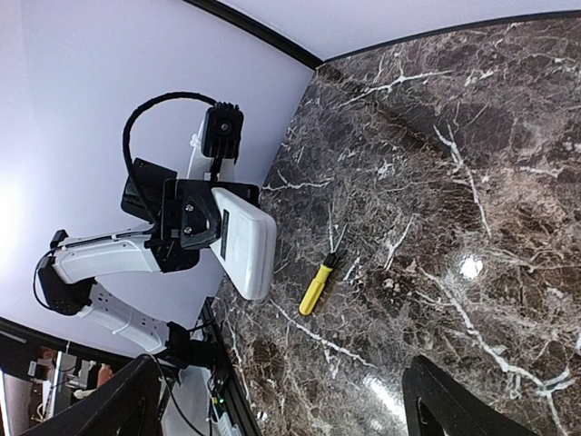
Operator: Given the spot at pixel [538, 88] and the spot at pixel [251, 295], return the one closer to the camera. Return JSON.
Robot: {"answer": "spot at pixel [251, 295]"}
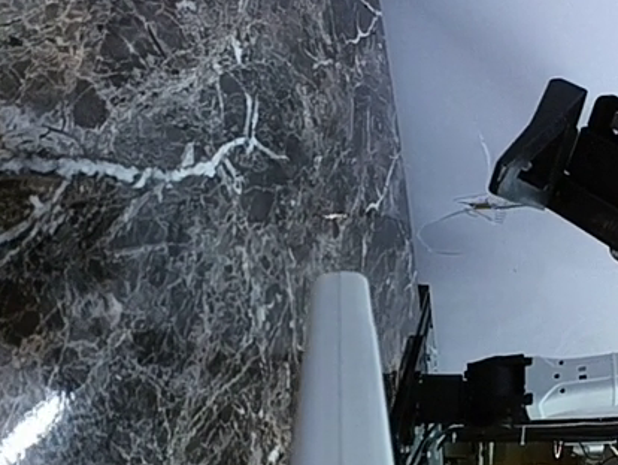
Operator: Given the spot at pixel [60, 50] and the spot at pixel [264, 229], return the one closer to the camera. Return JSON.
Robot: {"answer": "spot at pixel [60, 50]"}
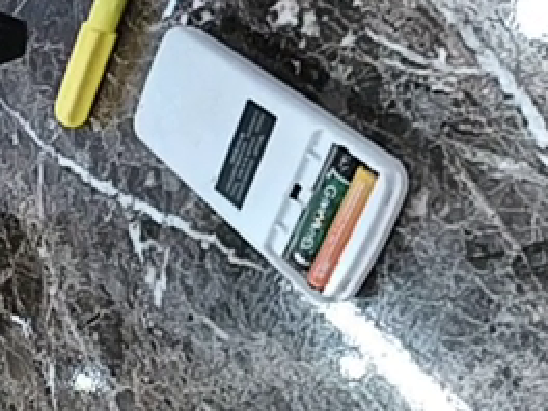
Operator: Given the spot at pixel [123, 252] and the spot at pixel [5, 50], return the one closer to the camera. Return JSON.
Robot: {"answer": "spot at pixel [5, 50]"}
